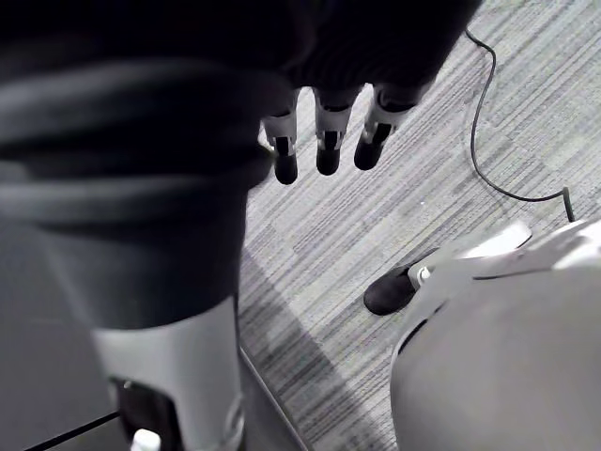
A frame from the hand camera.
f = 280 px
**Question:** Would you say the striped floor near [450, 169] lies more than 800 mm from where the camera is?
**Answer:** no

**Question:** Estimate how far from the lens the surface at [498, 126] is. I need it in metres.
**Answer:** 0.61 m

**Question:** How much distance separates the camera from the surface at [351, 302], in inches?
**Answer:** 25 in

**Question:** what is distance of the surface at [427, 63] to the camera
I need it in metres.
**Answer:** 0.07 m

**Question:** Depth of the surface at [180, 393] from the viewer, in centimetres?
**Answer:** 7 cm

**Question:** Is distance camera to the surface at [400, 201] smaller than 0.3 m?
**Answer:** no

